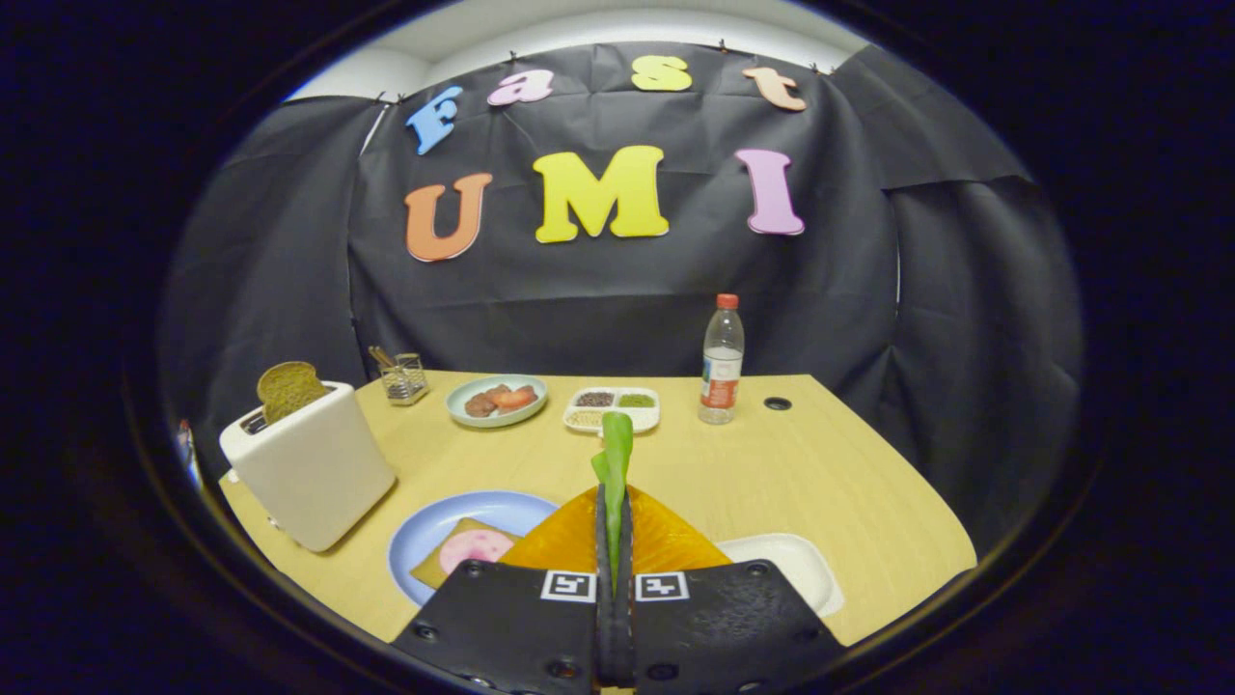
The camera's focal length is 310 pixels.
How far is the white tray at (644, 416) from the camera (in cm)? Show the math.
Actual size ≈ 17.2 cm
Edge pixels: (564, 409), (659, 409)
Apparent size = 659 - 564 = 95 px
Depth = focal length · actual size / apparent size = 310 · 17.2 / 95 = 56.1 cm
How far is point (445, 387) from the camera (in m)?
0.680
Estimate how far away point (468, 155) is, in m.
0.688
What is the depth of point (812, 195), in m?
0.653
